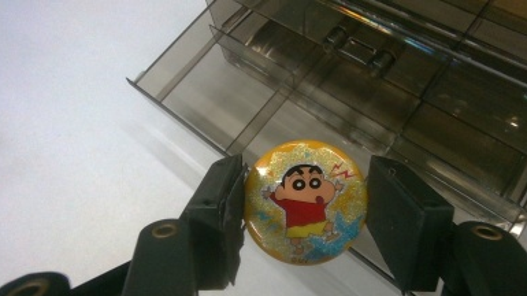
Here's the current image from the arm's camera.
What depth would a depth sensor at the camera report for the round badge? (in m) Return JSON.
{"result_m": 0.085}
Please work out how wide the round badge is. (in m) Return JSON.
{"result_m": 0.035}
